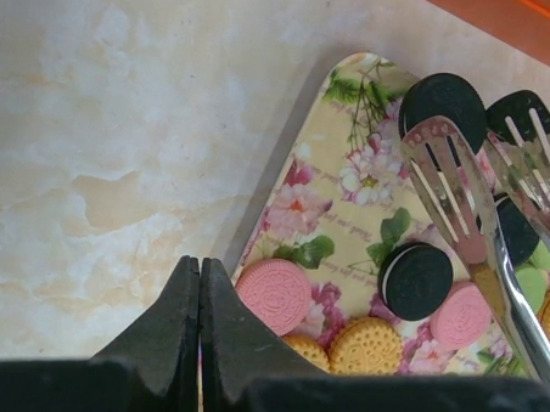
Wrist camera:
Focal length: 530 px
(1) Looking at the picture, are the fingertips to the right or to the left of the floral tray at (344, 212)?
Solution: left
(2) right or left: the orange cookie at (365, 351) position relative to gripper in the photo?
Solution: right
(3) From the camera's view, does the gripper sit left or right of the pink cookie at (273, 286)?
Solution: left
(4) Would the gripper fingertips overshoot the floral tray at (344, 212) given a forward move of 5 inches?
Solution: yes
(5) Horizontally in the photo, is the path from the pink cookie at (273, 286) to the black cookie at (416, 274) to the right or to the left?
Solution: right
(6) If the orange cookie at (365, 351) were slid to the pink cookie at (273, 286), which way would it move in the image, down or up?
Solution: up
